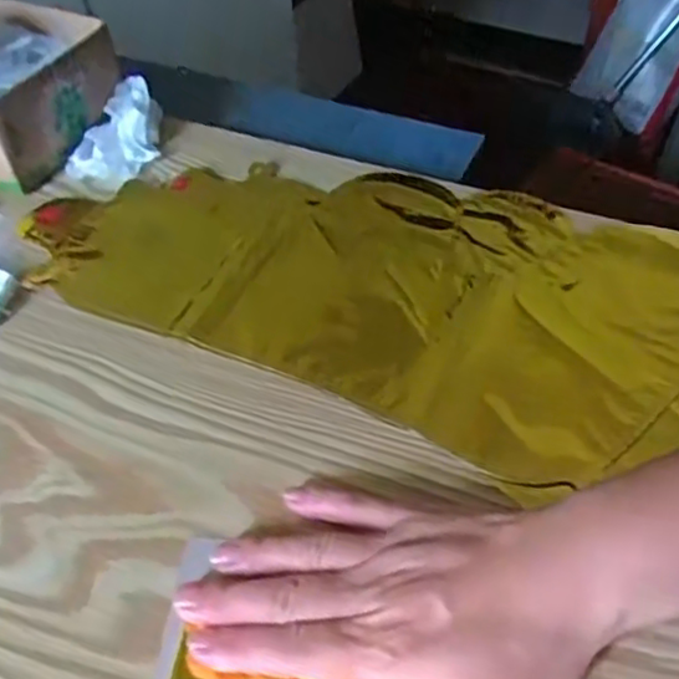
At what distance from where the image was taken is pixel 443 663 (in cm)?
27.7

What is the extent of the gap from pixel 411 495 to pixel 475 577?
78mm

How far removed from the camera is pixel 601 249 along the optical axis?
0.47m

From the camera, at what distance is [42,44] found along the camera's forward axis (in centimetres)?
56.6

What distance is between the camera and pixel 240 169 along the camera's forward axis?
1.806 feet

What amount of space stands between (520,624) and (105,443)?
0.730 feet

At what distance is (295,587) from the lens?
1.042ft

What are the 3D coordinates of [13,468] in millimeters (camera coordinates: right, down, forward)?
(-156, 61, 390)

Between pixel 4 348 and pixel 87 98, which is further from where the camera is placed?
pixel 87 98

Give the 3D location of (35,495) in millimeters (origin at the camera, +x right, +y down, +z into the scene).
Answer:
(-142, 73, 379)

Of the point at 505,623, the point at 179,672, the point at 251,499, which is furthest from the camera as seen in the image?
the point at 251,499

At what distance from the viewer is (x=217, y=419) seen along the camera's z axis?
1.321 feet

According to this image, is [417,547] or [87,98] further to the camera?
[87,98]

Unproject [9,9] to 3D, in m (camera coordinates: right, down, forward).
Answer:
(-0.252, -0.253, 0.600)

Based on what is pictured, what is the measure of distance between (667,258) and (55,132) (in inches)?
17.10

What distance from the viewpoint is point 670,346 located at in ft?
1.38

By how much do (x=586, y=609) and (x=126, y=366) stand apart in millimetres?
269

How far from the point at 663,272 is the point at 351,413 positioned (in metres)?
0.21

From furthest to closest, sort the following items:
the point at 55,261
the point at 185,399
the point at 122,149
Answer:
the point at 122,149 → the point at 55,261 → the point at 185,399

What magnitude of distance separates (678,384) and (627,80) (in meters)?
1.85

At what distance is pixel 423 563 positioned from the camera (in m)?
0.30

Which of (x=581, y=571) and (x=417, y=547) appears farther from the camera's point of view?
(x=417, y=547)

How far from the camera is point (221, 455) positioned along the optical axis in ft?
1.27
